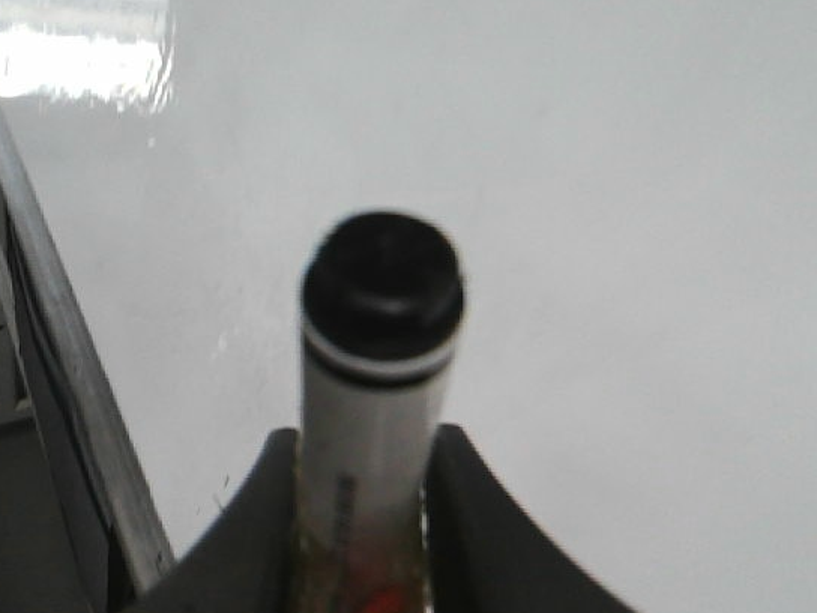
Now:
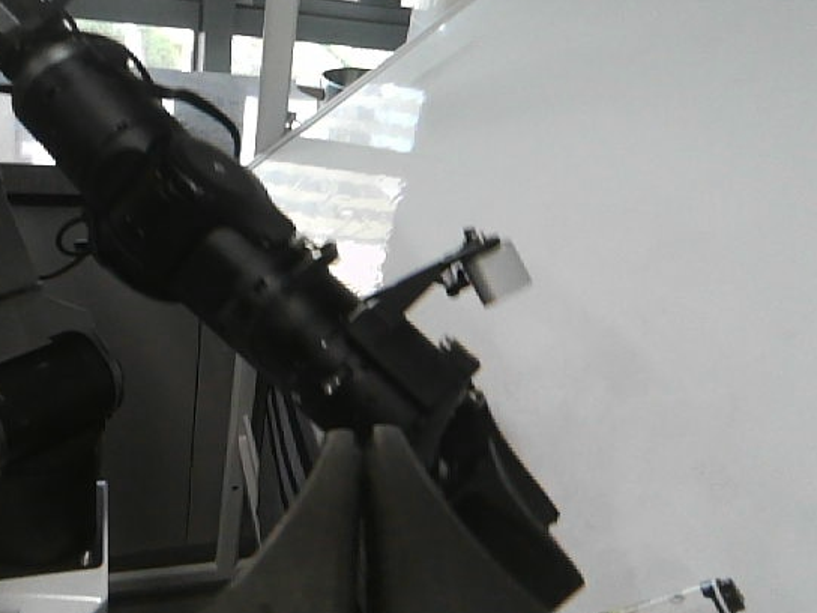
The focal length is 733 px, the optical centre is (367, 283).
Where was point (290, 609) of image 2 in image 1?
on the gripper
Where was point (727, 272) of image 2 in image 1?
[476, 51]
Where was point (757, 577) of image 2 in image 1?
[487, 375]
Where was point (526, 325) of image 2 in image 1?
[267, 123]
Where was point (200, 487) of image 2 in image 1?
out of view
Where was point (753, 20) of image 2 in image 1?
out of view
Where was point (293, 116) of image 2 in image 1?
out of view
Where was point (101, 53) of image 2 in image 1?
moved
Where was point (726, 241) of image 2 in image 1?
[477, 15]
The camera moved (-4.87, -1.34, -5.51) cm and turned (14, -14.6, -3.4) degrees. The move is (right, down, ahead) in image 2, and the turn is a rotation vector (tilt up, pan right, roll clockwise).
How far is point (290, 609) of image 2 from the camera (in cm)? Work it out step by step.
In image 1: it moves with the camera, so can't triangulate
Depth by eye ≈ 6.8 cm
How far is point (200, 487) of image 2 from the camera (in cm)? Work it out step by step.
In image 1: out of view, so can't triangulate
Depth by eye ≈ 126.2 cm
